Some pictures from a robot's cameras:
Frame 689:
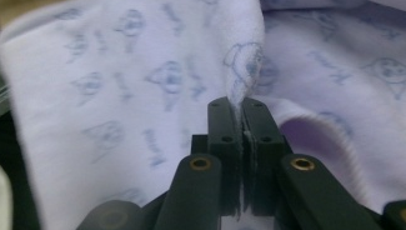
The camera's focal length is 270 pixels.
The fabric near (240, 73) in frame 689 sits 0.126m from the camera.
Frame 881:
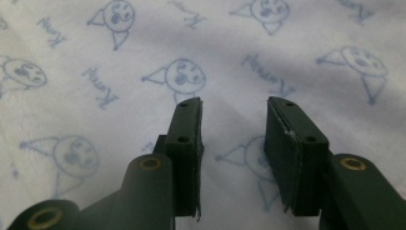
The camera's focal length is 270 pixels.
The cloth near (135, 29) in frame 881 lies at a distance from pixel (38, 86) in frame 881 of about 0.056m.
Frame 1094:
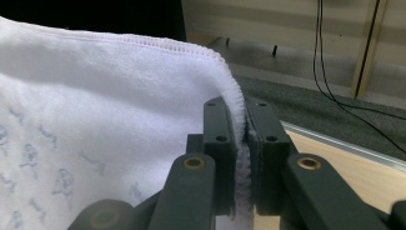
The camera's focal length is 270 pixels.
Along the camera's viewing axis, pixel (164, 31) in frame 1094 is 1.181m out.
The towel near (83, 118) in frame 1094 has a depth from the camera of 0.157m.
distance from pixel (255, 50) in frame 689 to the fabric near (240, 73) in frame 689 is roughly 0.014m
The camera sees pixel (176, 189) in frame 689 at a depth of 0.062m.
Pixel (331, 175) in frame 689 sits 0.065m from the camera.
